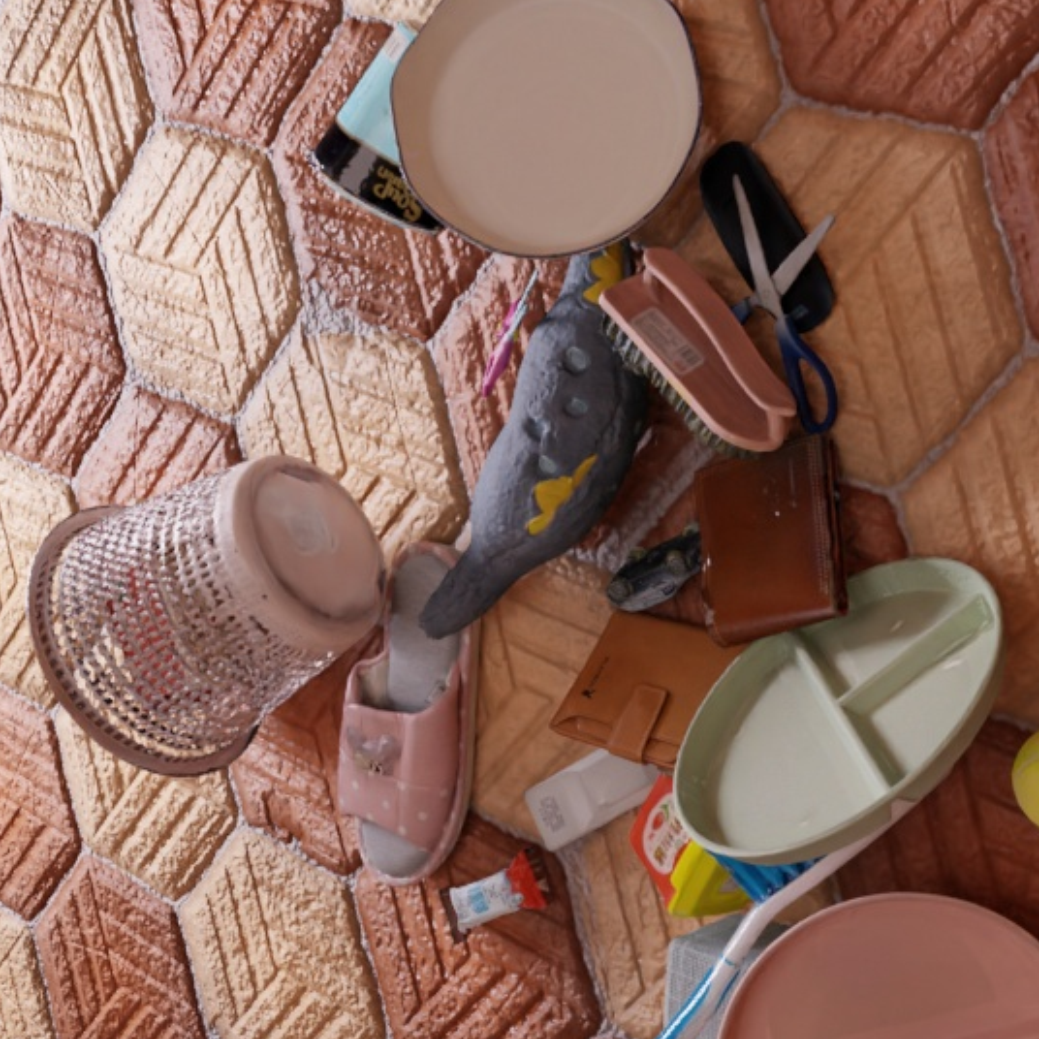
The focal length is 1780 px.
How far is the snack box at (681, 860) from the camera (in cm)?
117.8
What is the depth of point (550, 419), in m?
1.16
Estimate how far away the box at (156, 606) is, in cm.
146.3
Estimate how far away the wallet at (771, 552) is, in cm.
112.8
